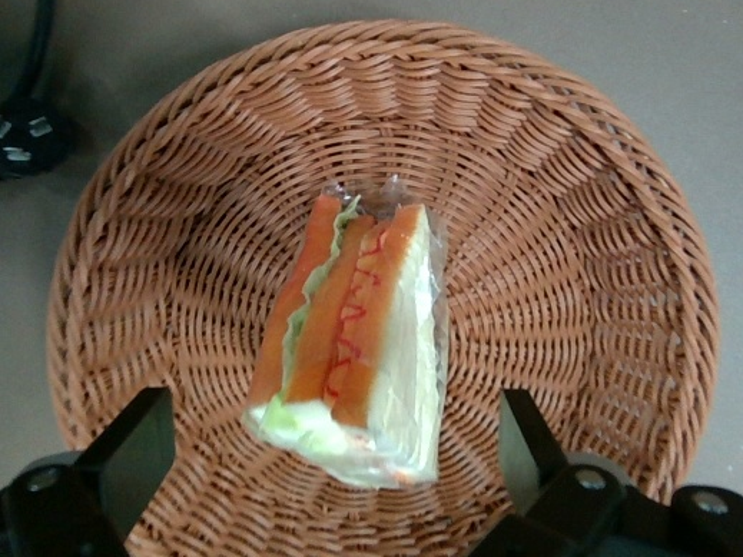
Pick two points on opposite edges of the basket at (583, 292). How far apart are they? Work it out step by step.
Physical span ≈ 28.1 cm
Edges: (52, 287), (712, 287)
Span in pixels = 712 - 52 = 660 px
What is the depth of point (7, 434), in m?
0.304
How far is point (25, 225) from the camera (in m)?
0.286
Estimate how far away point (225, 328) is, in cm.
27.9
